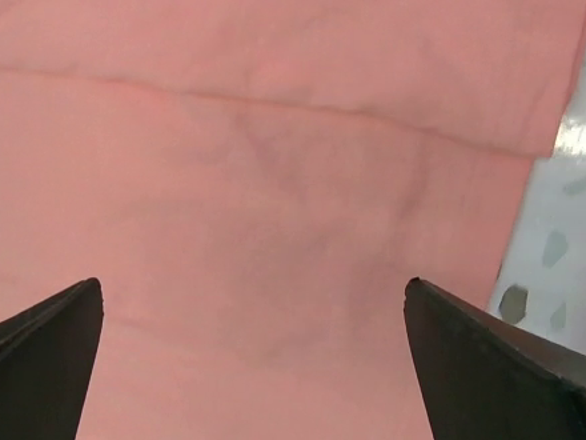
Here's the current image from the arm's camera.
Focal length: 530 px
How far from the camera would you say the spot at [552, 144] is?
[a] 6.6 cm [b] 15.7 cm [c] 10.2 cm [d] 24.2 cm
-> [d]
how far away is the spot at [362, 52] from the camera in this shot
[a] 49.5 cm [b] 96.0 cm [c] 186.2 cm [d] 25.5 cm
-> [d]
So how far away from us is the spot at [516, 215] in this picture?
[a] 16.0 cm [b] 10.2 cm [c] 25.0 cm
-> [c]
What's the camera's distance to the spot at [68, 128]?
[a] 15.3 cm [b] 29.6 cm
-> [b]
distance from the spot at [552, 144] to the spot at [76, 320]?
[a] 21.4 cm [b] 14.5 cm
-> [a]
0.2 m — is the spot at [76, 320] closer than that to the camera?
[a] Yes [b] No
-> [a]
